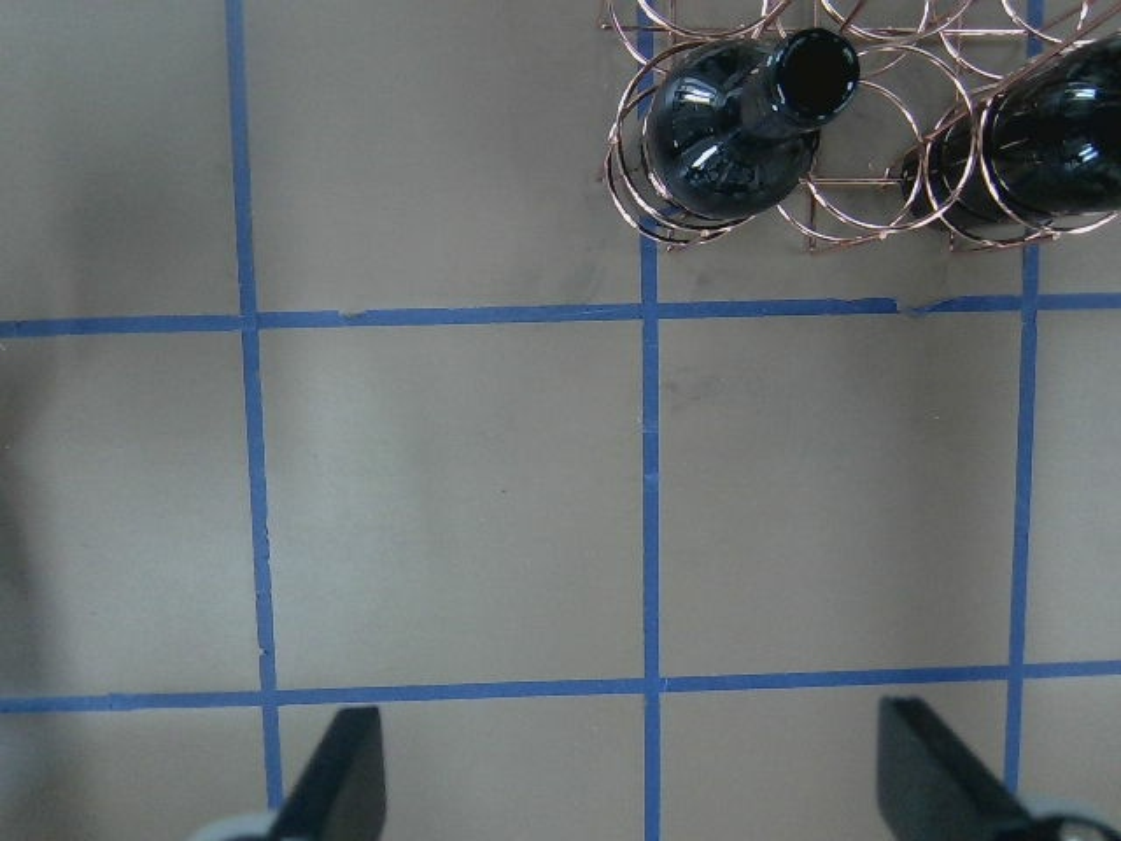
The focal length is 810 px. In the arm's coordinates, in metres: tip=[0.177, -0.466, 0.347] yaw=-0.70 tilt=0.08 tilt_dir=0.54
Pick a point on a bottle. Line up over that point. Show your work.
Bottle: at (733, 121)
Where the gripper would land: (571, 492)
Error right in the image ≈ 0.058 m
Error up in the image ≈ 0.163 m
Image right, in the arm's axes = (cos(yaw), sin(yaw)) = (cos(-0.70), sin(-0.70)) = (0.765, -0.644)
Image up, in the arm's axes = (-sin(yaw), cos(yaw)) = (0.644, 0.765)
Move = error right × image right + error up × image up = 0.058 × (0.765, -0.644) + 0.163 × (0.644, 0.765) = (0.149, 0.087) m
Goal = tip + move = (0.177, -0.466) + (0.149, 0.087) = (0.326, -0.379) m
Length of the move = √(0.149² + 0.087²) = 0.173 m
Lined up before the move (within 0.02 m)? 0.173 ≥ 0.02, so no
